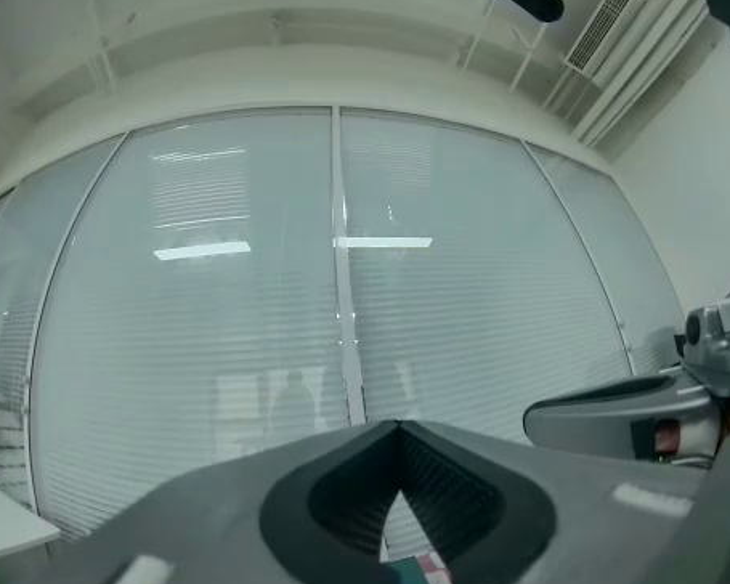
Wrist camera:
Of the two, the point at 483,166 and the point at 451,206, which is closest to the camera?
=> point at 451,206
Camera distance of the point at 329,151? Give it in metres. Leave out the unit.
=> 0.835
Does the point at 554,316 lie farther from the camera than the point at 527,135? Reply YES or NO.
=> NO.
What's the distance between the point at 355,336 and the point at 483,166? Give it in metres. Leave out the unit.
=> 0.934
